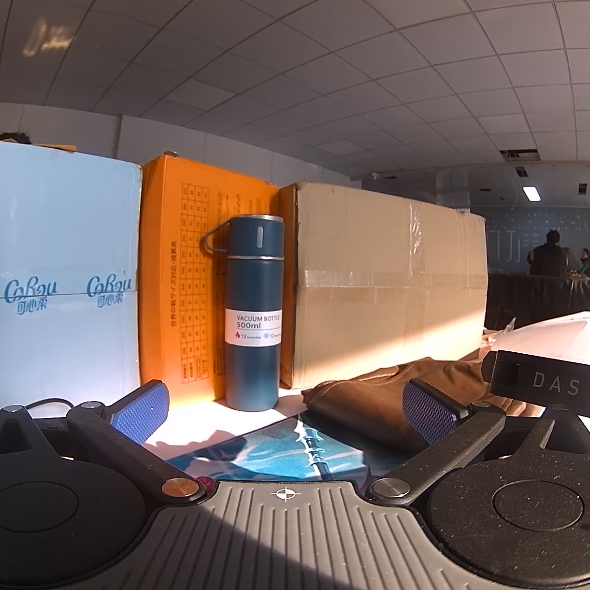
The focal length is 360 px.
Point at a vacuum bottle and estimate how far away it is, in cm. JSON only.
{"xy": [252, 320], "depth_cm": 39.0}
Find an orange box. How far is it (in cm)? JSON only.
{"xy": [190, 281], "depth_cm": 39.2}
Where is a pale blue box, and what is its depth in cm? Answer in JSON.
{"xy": [16, 262], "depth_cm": 24.8}
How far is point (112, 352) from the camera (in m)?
0.341
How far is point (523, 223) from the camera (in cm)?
586.1
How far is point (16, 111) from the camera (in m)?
2.593
